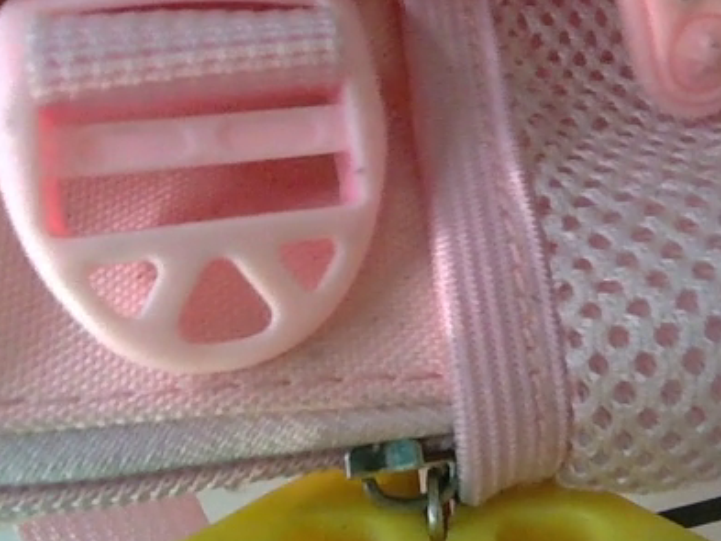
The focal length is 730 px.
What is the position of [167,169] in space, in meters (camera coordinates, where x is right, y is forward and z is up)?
(-0.017, 0.065, 0.009)

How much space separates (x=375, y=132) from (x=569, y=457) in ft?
0.118

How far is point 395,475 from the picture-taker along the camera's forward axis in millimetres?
79

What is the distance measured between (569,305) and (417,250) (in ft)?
0.051

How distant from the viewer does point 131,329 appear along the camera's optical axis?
0.209 feet

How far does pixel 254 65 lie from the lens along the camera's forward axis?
0.207 ft

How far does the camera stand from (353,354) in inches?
2.70

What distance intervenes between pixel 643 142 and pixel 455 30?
0.024 meters

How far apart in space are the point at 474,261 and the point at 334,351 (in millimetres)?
15

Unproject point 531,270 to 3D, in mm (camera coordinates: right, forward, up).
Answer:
(16, 69, 0)

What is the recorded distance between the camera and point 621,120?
77 millimetres

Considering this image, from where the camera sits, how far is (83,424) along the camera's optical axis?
0.067m

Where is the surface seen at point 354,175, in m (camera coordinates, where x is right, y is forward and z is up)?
(0.000, 0.066, 0.009)

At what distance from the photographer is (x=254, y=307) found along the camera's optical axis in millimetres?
67

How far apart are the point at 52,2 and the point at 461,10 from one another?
40 mm

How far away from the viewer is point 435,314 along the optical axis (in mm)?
69

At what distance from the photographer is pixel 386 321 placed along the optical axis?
69 mm
